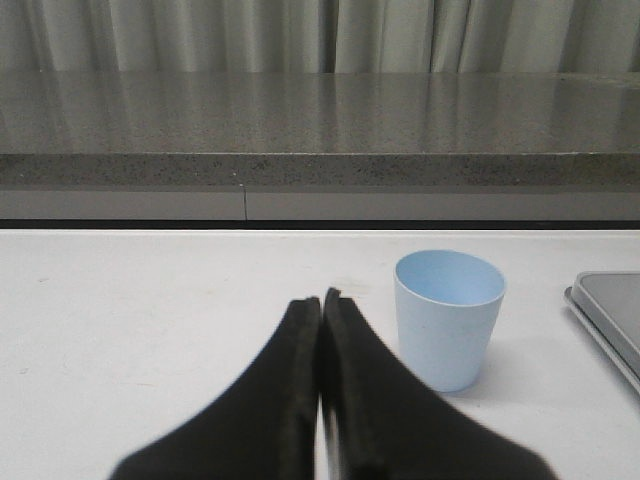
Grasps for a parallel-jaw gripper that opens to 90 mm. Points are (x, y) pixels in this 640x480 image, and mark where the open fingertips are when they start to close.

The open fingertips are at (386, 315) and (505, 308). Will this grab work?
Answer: Yes

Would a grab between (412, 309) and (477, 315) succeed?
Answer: No

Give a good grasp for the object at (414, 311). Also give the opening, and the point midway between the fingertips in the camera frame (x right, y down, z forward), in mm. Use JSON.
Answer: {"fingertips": [[382, 297], [509, 318]], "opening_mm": 90, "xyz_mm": [90, 65, 359]}

